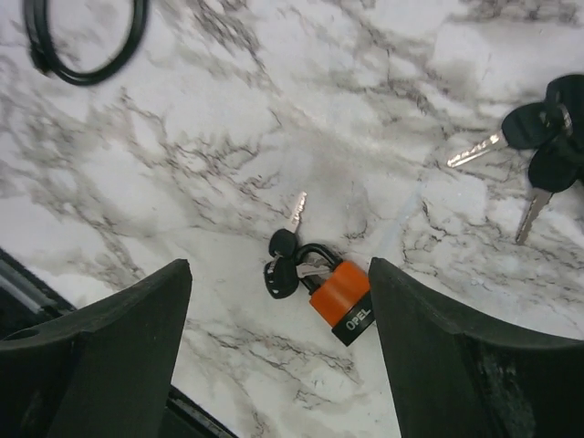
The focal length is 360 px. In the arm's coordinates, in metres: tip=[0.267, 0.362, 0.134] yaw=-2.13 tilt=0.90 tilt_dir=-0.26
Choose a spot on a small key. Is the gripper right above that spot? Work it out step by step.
Small key: at (526, 128)
Going straight down, the gripper lands at: (343, 243)
Error right in the picture ~ 0.114 m
Error up in the picture ~ 0.072 m
Picture right, in the arm's axes = (cos(yaw), sin(yaw)) = (cos(-2.13), sin(-2.13)) = (-0.531, -0.848)
Picture up, in the arm's axes = (-sin(yaw), cos(yaw)) = (0.848, -0.531)
Move = error right * picture right + error up * picture up = 0.114 * (-0.531, -0.848) + 0.072 * (0.848, -0.531) = (0.001, -0.135) m
New position = tip + move = (0.267, 0.362) + (0.001, -0.135) = (0.268, 0.227) m
Length of the move = sqrt(0.001**2 + (-0.135)**2) = 0.135 m
Lined up (within 0.02 m)? 0.135 >= 0.02, so no
